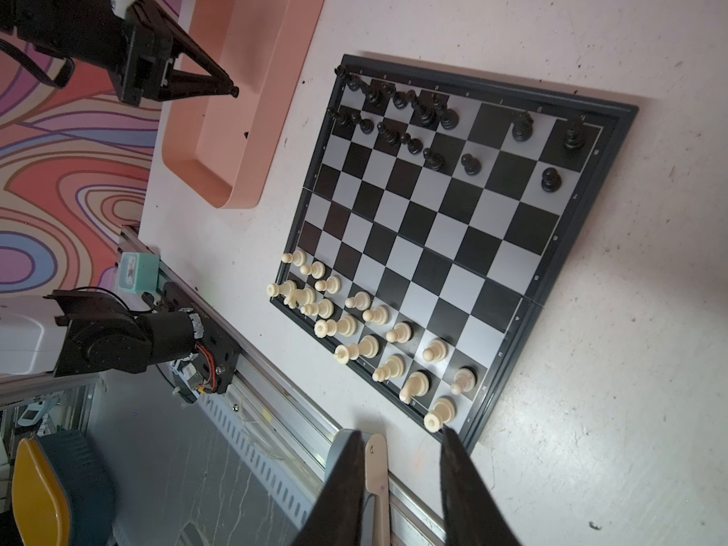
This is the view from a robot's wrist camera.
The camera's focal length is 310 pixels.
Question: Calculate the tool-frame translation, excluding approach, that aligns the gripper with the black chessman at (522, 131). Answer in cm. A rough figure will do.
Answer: 9 right, 7 up

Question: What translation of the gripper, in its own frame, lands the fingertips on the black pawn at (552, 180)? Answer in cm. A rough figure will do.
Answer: 10 right, 5 up, 14 forward

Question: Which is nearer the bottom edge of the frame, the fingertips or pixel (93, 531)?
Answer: pixel (93, 531)

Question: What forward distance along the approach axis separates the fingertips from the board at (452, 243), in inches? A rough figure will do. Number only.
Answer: 6

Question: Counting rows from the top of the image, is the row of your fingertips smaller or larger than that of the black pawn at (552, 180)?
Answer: larger

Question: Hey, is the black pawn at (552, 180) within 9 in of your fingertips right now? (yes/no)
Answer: yes

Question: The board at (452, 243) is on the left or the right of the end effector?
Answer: right

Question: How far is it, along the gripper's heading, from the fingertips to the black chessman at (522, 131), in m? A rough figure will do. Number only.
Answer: 0.16

